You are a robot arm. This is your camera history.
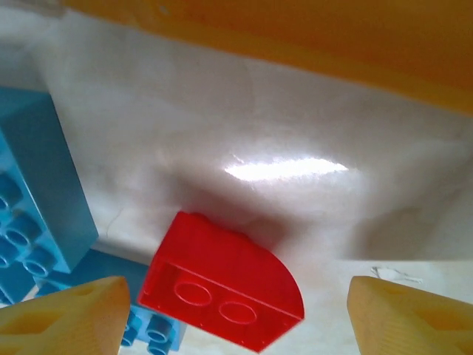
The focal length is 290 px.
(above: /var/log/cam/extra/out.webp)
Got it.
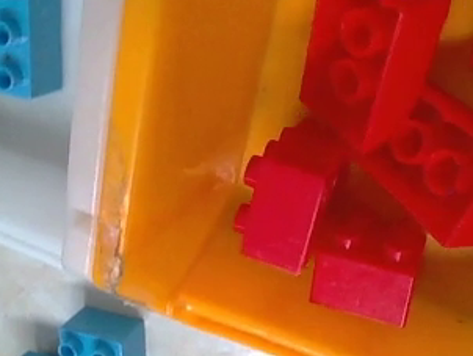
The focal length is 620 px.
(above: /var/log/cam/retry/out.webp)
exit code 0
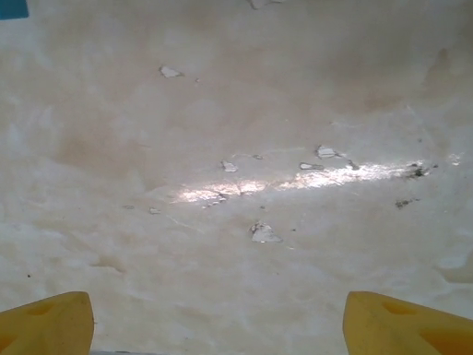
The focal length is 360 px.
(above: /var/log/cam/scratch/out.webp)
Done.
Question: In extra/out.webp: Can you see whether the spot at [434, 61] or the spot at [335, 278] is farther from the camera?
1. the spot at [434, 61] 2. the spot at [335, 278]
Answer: 2.

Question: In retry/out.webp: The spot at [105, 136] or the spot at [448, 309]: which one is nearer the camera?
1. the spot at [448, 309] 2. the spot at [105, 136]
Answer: 2.

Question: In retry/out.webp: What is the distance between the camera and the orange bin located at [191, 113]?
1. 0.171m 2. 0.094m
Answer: 1.

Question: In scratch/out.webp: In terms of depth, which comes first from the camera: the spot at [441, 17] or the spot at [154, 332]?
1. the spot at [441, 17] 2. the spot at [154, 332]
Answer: 1.

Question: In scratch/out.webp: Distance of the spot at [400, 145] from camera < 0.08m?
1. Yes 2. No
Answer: 2.

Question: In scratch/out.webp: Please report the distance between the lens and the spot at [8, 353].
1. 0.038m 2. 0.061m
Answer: 2.

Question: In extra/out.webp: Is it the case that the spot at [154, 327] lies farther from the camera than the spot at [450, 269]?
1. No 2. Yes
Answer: 2.

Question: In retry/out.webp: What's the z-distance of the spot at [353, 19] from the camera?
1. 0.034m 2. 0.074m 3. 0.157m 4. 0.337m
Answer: 3.

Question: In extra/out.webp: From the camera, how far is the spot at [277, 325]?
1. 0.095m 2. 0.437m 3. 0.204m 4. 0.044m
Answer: 1.

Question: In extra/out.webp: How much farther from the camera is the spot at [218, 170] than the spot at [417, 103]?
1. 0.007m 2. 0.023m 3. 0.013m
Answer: 2.

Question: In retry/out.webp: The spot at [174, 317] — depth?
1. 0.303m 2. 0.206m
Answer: 2.

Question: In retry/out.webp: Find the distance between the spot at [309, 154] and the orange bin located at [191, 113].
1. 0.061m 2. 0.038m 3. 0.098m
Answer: 2.

